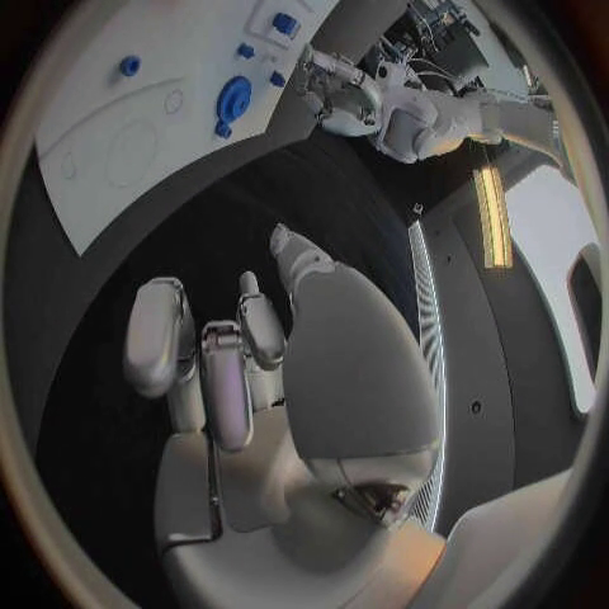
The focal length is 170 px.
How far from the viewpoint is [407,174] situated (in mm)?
1867

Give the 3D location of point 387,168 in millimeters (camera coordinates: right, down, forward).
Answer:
(1232, -1527, 1926)

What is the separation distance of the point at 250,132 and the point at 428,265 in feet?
7.057

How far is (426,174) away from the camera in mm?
1749

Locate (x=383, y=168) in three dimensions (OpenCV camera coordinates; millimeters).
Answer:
(1182, -1532, 1948)

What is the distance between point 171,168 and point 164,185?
2.9 cm

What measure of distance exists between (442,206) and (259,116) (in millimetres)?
2851

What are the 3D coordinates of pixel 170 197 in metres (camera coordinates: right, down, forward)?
(-0.200, -0.134, 0.203)

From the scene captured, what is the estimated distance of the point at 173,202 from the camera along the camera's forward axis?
0.705 ft

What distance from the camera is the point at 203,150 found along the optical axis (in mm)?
195

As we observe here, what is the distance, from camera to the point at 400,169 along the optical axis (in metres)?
1.871

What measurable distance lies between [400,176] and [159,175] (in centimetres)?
273.9

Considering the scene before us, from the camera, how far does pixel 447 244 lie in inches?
61.48

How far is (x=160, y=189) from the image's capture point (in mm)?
174

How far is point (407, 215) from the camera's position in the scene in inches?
88.11

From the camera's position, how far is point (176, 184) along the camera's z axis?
0.200 meters
